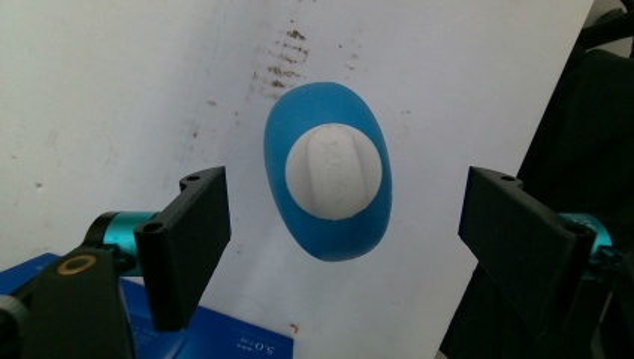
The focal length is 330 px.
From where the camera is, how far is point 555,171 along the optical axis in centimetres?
34.9

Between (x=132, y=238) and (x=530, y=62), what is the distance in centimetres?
34.6

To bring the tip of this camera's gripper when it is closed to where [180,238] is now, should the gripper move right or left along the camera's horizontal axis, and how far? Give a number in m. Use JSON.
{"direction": "left", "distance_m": 0.041}

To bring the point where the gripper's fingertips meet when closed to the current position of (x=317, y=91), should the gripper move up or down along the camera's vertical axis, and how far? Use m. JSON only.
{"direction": "up", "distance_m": 0.044}

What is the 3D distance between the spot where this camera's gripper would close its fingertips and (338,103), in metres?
0.041

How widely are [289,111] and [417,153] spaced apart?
0.658 ft

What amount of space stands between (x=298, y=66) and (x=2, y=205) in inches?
11.71

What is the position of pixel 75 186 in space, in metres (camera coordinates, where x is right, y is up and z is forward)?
(-0.221, -0.006, 0.294)

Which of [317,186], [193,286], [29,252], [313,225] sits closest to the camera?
[193,286]

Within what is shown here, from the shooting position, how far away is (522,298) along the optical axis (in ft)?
0.256

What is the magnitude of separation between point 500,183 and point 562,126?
332 mm

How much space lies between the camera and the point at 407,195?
30.7 cm

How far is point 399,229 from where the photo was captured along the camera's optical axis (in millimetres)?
311

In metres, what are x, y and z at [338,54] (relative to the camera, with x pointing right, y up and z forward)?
(0.019, 0.111, 0.288)

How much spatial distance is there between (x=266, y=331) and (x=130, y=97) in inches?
9.85

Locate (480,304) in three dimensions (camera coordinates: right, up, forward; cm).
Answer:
(19.5, -14.9, 38.5)

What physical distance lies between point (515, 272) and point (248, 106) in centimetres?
25.4

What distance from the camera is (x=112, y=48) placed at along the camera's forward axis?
11.03 inches

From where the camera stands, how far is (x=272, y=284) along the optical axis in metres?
0.313

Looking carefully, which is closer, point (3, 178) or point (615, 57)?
point (3, 178)

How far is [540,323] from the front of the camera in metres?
0.072

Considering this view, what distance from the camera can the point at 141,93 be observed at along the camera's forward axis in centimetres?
28.6

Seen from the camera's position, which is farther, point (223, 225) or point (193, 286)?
point (223, 225)

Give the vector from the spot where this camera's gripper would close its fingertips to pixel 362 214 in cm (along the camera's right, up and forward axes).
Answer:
(0.8, -0.6, 1.6)

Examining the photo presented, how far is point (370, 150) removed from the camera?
0.105 m

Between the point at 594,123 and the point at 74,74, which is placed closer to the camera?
the point at 74,74

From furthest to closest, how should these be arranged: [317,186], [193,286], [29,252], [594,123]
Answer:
[594,123], [29,252], [317,186], [193,286]
